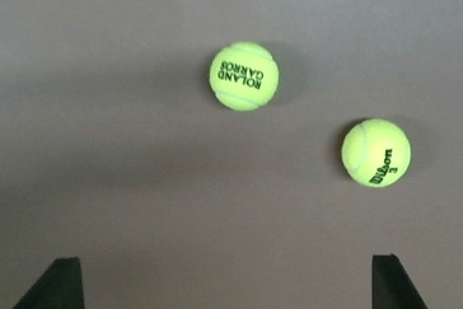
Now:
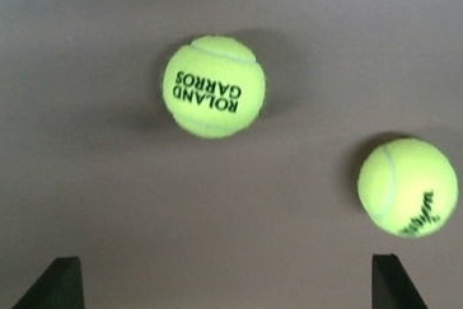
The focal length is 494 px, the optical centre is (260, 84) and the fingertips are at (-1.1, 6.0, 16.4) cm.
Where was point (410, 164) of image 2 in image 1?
[376, 131]
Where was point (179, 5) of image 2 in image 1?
[222, 24]
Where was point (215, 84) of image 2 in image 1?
[246, 69]
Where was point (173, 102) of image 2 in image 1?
[217, 82]
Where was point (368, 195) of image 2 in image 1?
[347, 155]
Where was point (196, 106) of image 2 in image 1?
[233, 83]
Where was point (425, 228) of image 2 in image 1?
[387, 177]
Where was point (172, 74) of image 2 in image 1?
[217, 63]
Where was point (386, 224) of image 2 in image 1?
[359, 176]
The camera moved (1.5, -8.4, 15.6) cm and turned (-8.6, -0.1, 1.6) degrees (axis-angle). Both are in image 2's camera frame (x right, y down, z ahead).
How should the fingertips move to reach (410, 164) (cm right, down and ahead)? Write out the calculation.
Match in image 1: (376, 131)
Lens distortion: small
Without the rotation = (376, 131) rotated by (8.6, 0.1, -1.6) degrees = (377, 53)
Disparity in y = 53 - 164 = -111 px
Pixels from centre = 53 - 84 = -31 px
Depth = (focal length * move down - pixels from centre * move ahead) / disparity = (494 * (-8.4) - (-31) * 15.6) / (-111) = (-4149.6 - (-483.6)) / (-111) = -3666 / (-111) = 33.0 cm
Right of the camera = (x - centre x) * depth / focal length = (410 - 260) * 33.0 / 494 = 10.0 cm
Down from the camera = (y - centre y) * depth / focal length = (164 - 84) * 33.0 / 494 = 5.3 cm
From the fingertips = (right, down, depth) - fingertips = (10.0, 5.3, 33.0) - (-1.1, 6.0, 16.4) = (11.1, -0.7, 16.6) cm
Would closing now pinch that exact spot? no
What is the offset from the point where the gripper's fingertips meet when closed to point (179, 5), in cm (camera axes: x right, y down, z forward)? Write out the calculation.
Match in image 1: (222, 24)
Lens distortion: small
Without the rotation = (222, 24) rotated by (8.6, 0.1, -1.6) degrees = (219, -52)
Disparity in y = -52 - 5 = -57 px
Pixels from centre = -52 - 84 = -136 px
Depth = (focal length * move down - pixels from centre * move ahead) / disparity = (494 * (-8.4) - (-136) * 15.6) / (-57) = (-4149.6 - (-2121.6)) / (-57) = -2028 / (-57) = 35.6 cm
Right of the camera = (x - centre x) * depth / focal length = (179 - 260) * 35.6 / 494 = -5.8 cm
Down from the camera = (y - centre y) * depth / focal length = (5 - 84) * 35.6 / 494 = -5.7 cm
From the fingertips = (right, down, depth) - fingertips = (-5.8, -5.7, 35.6) - (-1.1, 6.0, 16.4) = (-4.7, -11.7, 19.2) cm
Would closing now pinch that exact spot? no
